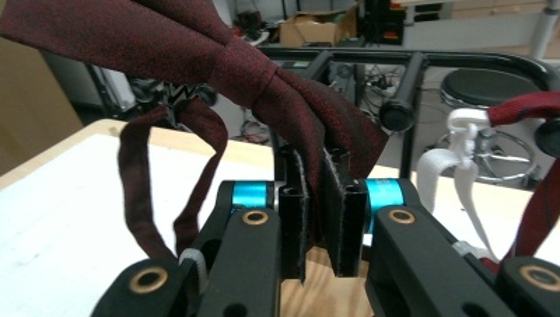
viewer distance to the spot at pixel <79, 89>:
6 ft
viewer distance to the spot at pixel <301, 30>:
7 ft
viewer distance to the spot at pixel <535, 20>:
4 ft
viewer distance to the spot at pixel <70, 80>:
6 ft
viewer distance to the spot at pixel <354, 28>:
8 ft
viewer distance to the spot at pixel <492, 204>:
1 ft
distance between the spot at pixel <79, 89> and the spot at pixel <492, 204>:
8 ft
3D dist the spot at pixel <354, 28> to the spot at pixel <535, 20>:
4 ft
